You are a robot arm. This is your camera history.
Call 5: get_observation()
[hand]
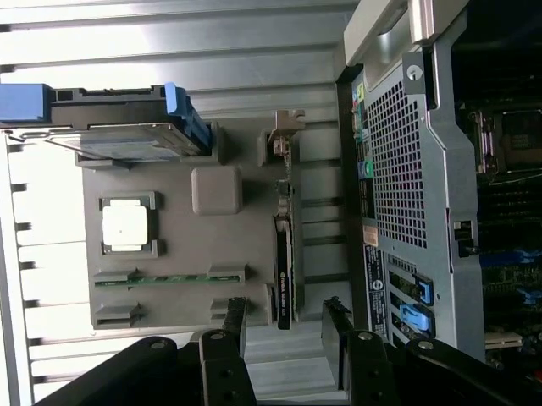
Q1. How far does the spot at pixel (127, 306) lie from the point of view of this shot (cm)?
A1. 33.0

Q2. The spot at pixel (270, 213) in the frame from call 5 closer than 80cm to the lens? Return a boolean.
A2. true

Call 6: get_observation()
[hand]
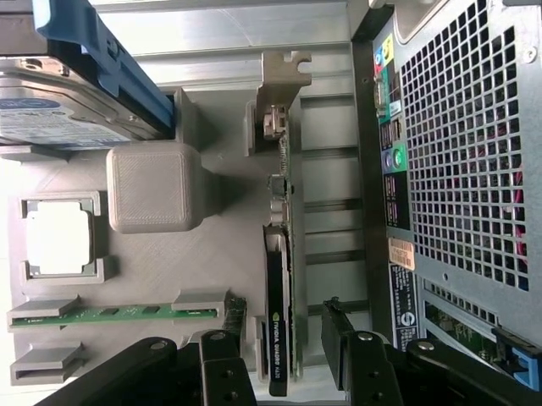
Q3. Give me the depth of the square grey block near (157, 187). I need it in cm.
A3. 10.6

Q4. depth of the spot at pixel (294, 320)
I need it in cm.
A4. 17.8

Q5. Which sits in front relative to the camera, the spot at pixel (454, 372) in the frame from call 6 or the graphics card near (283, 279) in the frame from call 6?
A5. spot at pixel (454, 372) in the frame from call 6

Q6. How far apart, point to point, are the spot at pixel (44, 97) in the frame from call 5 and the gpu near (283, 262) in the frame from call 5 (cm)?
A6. 18.9

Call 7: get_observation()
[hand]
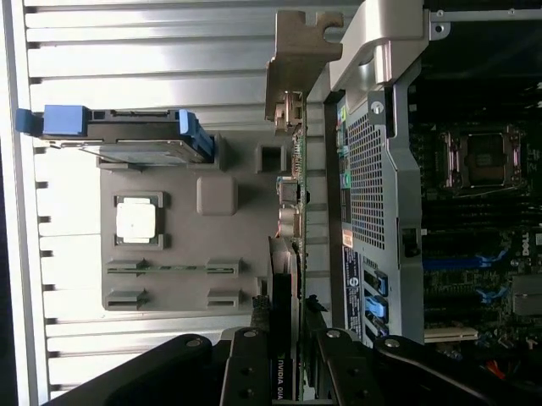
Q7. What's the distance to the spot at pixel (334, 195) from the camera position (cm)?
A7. 37.6

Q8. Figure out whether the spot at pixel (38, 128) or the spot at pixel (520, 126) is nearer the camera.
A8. spot at pixel (38, 128)

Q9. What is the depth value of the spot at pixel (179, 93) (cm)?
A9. 38.7

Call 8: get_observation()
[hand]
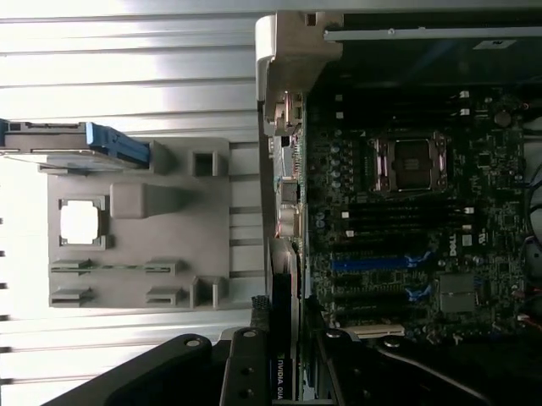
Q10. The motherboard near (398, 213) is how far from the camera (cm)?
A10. 39.7

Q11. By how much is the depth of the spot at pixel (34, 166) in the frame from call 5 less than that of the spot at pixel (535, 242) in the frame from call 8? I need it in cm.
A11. 5.5

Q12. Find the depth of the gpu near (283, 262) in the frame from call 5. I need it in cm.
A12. 26.3

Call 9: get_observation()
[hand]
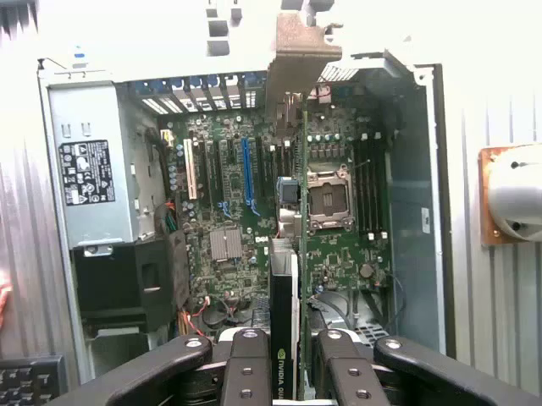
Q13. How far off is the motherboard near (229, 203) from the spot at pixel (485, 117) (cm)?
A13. 25.2

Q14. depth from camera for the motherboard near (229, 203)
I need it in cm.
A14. 30.5

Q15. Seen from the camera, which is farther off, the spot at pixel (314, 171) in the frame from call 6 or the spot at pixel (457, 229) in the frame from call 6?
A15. spot at pixel (314, 171) in the frame from call 6

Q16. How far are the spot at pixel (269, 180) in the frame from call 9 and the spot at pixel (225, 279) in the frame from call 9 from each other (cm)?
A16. 10.0

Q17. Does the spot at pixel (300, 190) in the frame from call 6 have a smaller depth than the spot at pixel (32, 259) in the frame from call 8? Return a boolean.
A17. true

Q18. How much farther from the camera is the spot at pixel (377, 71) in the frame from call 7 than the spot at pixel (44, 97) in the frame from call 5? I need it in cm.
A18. 5.7

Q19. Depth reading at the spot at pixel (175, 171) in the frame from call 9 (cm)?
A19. 30.0

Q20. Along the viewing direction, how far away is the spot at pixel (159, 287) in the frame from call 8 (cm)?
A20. 40.5

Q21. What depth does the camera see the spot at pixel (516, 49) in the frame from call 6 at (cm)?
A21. 11.1

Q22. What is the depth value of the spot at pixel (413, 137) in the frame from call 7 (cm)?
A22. 37.4

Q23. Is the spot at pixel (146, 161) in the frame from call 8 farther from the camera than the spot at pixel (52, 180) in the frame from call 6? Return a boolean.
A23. true

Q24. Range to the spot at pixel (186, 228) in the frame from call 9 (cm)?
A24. 30.5

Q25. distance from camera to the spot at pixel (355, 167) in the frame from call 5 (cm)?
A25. 32.5

